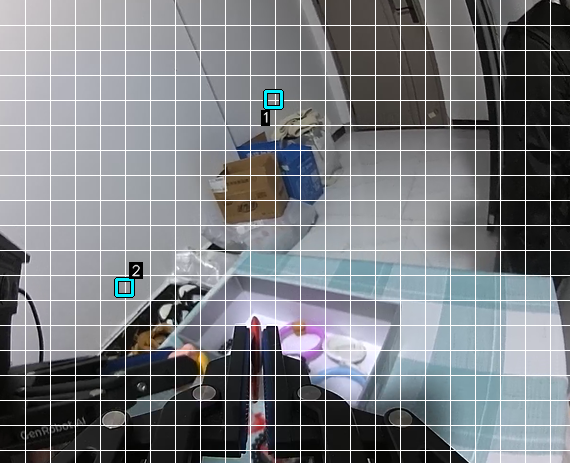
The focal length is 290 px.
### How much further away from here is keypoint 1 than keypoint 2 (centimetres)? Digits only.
67.9

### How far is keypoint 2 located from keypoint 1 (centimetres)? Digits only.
131.1

